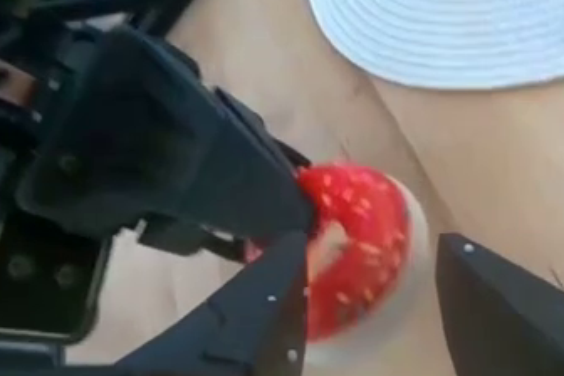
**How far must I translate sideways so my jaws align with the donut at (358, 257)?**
Estimate: 0.003 meters to the left.

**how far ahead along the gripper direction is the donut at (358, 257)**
0.016 meters more.

